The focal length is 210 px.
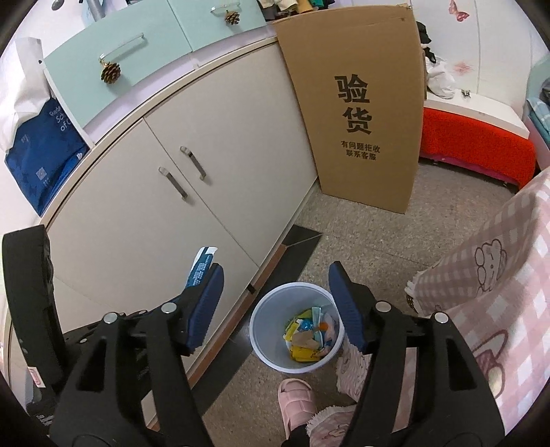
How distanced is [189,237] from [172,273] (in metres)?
0.11

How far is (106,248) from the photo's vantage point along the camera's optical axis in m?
0.34

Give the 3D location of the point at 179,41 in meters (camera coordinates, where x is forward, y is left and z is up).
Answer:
(0.400, 0.268, 0.471)

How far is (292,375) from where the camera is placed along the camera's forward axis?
583mm

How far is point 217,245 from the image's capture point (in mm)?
618

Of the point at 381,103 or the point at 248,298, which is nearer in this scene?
the point at 381,103

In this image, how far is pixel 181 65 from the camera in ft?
1.48

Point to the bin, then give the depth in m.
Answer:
(268, 344), 0.551 m

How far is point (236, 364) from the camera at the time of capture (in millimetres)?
662

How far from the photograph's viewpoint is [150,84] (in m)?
0.41

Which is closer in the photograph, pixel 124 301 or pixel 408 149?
pixel 124 301

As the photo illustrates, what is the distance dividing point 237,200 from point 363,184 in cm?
55.0

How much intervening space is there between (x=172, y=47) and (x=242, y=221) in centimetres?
58.4

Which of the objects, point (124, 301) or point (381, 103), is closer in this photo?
point (124, 301)

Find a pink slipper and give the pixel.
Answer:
(296,399)

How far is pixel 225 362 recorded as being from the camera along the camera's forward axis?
67.7 cm

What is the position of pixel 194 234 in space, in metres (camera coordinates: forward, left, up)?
(0.536, 0.217, -0.061)

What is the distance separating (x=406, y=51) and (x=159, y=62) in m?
0.66

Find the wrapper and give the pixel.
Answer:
[201, 272]

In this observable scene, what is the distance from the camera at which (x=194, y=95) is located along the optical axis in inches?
16.62
